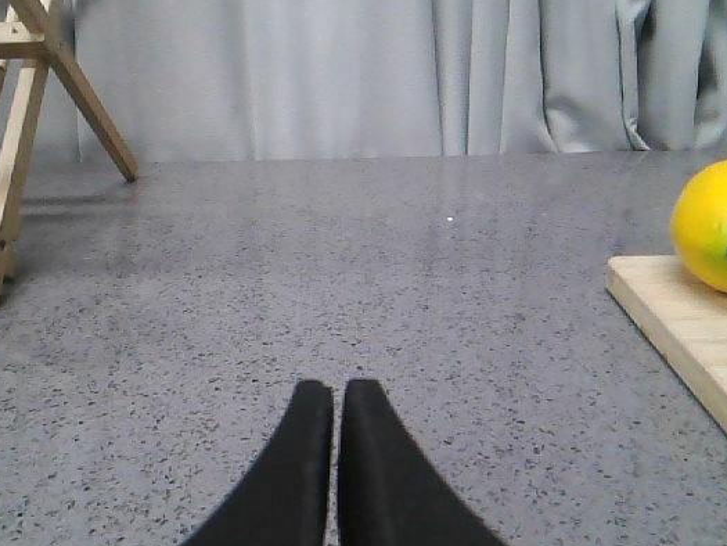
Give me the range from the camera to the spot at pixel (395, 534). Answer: 7.3 cm
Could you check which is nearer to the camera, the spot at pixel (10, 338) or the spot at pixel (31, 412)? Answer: The spot at pixel (31, 412)
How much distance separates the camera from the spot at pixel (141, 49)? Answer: 65.0 cm
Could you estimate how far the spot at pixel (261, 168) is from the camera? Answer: 67.0 cm
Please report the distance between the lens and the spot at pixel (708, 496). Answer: 24.7 cm
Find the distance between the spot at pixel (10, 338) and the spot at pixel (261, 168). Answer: 35.2 cm
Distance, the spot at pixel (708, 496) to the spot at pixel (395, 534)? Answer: 21.4 cm
